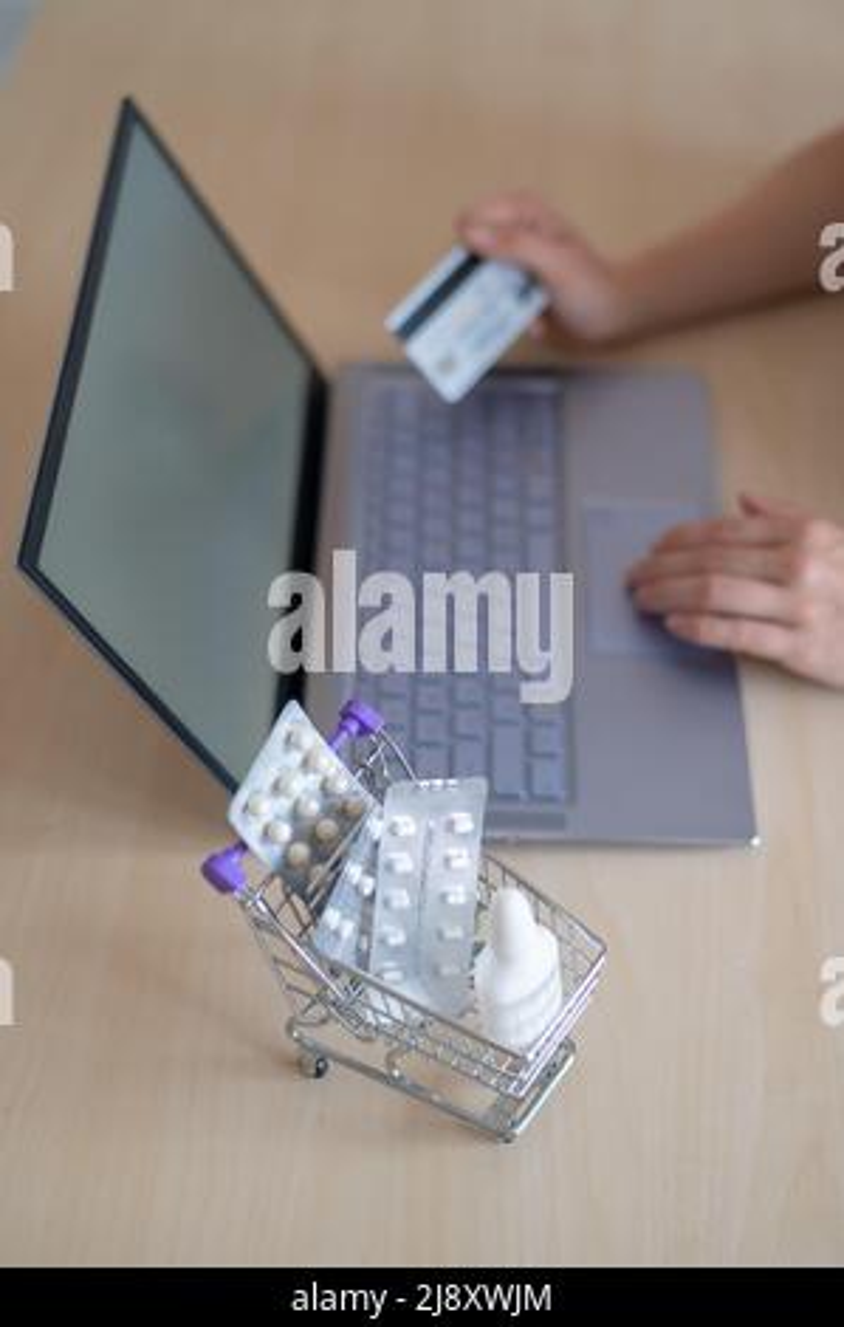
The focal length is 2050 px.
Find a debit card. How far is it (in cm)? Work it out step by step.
Position in the image: (464, 320)
Edge pixels: (413, 362), (526, 272)
Size in the image = √((526 - 413)² + (362 - 272)²) = 144 px
Actual size ≈ 7.2 cm
Depth = focal length × actual size / size in the image = 2050 × 7.2 / 144 = 102.5 cm
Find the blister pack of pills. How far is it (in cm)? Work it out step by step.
Position in the image: (427, 890)
Edge pixels: (424, 995), (436, 780)
Size in the image = √((436 - 424)² + (995 - 780)²) = 215 px
Actual size ≈ 7.8 cm
Depth = focal length × actual size / size in the image = 2050 × 7.8 / 215 = 74.4 cm
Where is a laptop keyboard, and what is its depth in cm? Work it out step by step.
Position in the image: (472, 529)
Edge pixels: (427, 388), (495, 800)
Size in the image = √((495 - 427)² + (800 - 388)²) = 418 px
Actual size ≈ 20.3 cm
Depth = focal length × actual size / size in the image = 2050 × 20.3 / 418 = 99.6 cm
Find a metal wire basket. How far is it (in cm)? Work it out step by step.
Position in the image: (396, 1017)
Edge pixels: (232, 848), (537, 1108)
Size in the image = √((537 - 232)² + (1108 - 848)²) = 401 px
Actual size ≈ 15.4 cm
Depth = focal length × actual size / size in the image = 2050 × 15.4 / 401 = 78.7 cm
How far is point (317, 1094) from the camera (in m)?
0.829
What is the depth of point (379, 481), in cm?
100.9
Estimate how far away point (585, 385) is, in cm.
104.6
